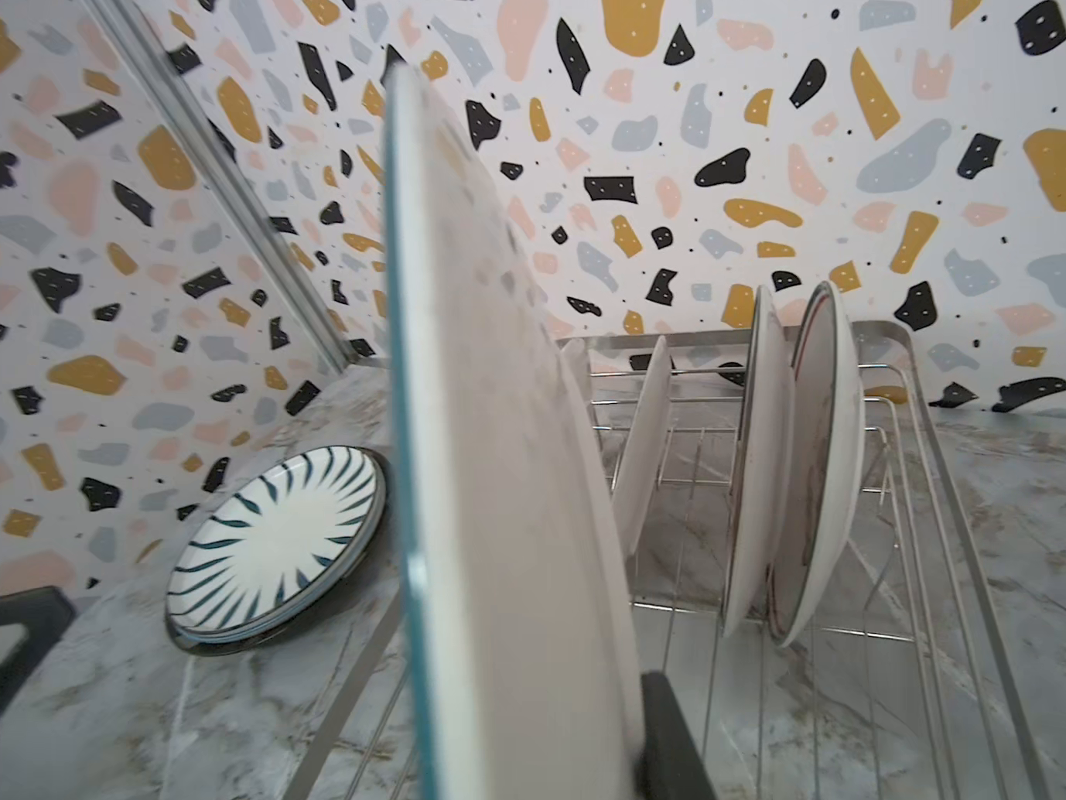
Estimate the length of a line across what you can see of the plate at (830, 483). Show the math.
Actual span ≈ 15.2 cm
Edge pixels: (804, 626), (840, 298)
Span in pixels = √((840 - 804)² + (626 - 298)²) = 330 px
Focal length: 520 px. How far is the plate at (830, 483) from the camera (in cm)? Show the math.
Distance from the camera = focal length · actual span / span in pixels = 520 · 15.2 / 330 = 24.0 cm
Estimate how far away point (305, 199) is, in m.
0.66
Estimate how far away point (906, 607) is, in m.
0.35
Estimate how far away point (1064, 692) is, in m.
0.29
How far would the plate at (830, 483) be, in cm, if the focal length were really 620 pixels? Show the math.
Distance from the camera = focal length · actual span / span in pixels = 620 · 15.2 / 330 = 28.6 cm
